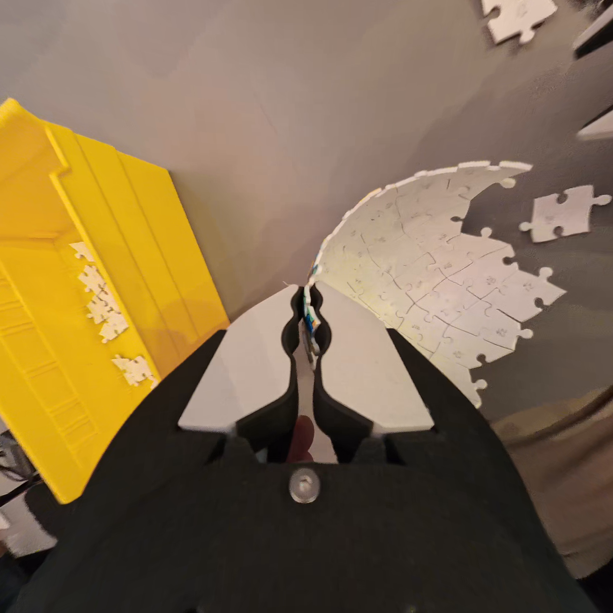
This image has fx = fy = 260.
The spot at pixel 61,31 lies at roughly 21.4 cm from the camera.
The distance between the lens and the spot at pixel 205,96 is 19.8 cm.
From where the picture was taken, the spot at pixel 421,429 is about 6.2 cm away.
Of the spot at pixel 316,376 and the spot at pixel 8,27, the one farther from the camera is the spot at pixel 8,27.
The camera is separated from the spot at pixel 211,17 by 18.0 cm.
The spot at pixel 428,78 is at a depth of 15.7 cm.
